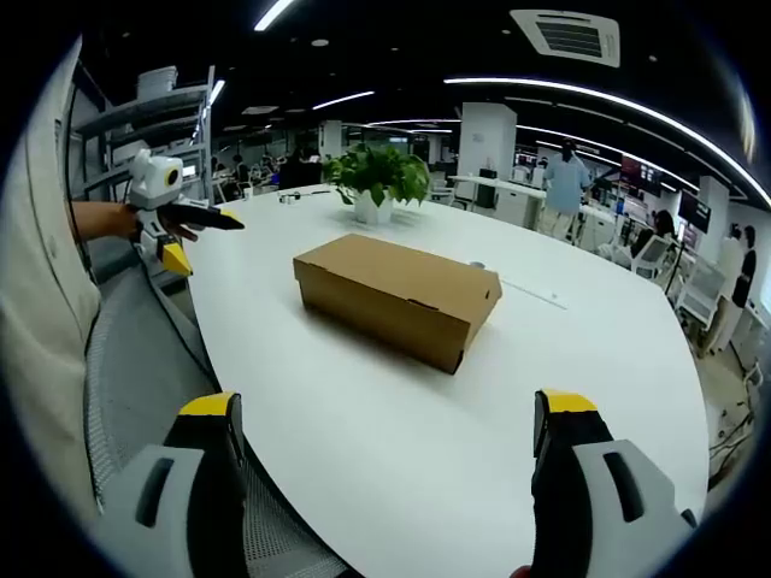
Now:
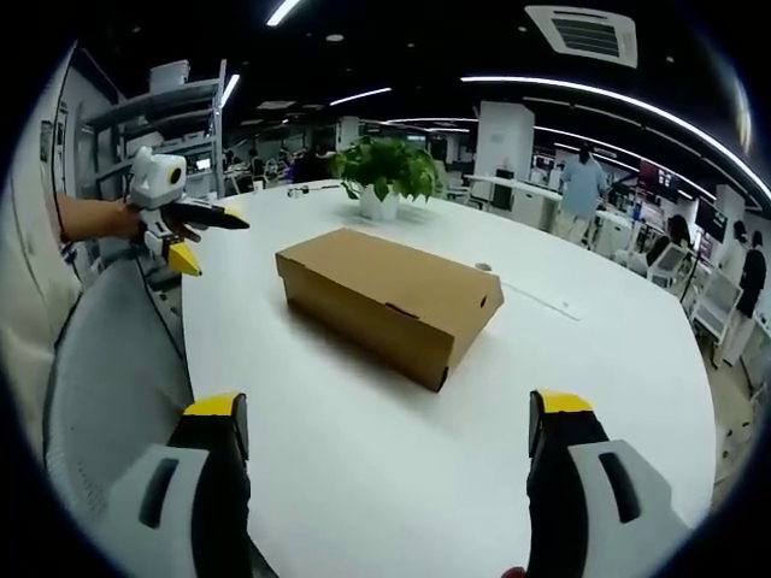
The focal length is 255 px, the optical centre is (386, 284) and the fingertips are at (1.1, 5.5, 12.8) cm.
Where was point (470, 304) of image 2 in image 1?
[477, 297]
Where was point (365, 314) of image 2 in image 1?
[383, 310]
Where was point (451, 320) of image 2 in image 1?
[463, 310]
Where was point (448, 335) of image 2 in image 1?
[465, 322]
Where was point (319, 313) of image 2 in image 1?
[337, 311]
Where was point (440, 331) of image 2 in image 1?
[457, 319]
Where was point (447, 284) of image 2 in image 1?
[456, 281]
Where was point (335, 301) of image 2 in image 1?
[353, 300]
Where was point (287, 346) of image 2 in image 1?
[306, 343]
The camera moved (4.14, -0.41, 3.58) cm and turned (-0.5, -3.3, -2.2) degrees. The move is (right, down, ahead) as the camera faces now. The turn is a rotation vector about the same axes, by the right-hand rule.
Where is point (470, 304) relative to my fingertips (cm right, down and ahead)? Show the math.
Same point in image 1: (477, 297)
Lens distortion: too large to triangulate
Depth ≈ 26.7 cm
Right of the camera ≈ 9.1 cm
Down from the camera ≈ 2.1 cm
Offset = (right, down, depth) − fingertips = (9.1, 2.1, 26.7) − (1.1, 5.5, 12.8) = (8.0, -3.4, 13.9) cm
Between the fingers? no
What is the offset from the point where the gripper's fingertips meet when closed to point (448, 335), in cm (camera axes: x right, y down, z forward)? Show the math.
Same point in image 1: (465, 322)
Lens distortion: small
Without the rotation = (465, 322) rotated by (0.5, 3.3, 2.2) degrees = (480, 324)
Shift in x = 480 − 448 = 32 px
Pixels from centre = 480 − 386 = 94 px
Depth = (focal length × move right − pixels from centre × move ahead) ÷ shift = (255 × 4.14 − 94 × 3.58) ÷ 32 = (1055.7 − 336.52) ÷ 32 = 719.18 ÷ 32 = 22.5 cm
Right of the camera ≈ 5.6 cm
Down from the camera ≈ 4.7 cm
Offset = (right, down, depth) − fingertips = (5.6, 4.7, 22.5) − (1.1, 5.5, 12.8) = (4.5, -0.8, 9.7) cm
Between the fingers? no
